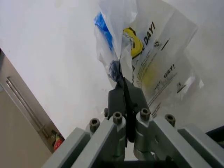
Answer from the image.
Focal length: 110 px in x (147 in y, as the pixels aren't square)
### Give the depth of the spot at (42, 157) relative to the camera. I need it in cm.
About 188.6 cm.

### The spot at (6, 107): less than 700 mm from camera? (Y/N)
N

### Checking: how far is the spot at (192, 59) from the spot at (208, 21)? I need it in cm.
They're about 10.5 cm apart.

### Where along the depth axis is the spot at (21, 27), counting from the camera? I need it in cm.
68.8 cm or so.

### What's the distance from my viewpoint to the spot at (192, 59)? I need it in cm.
44.4 cm, roughly.

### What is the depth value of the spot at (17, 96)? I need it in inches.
It's roughly 114.6 in from the lens.

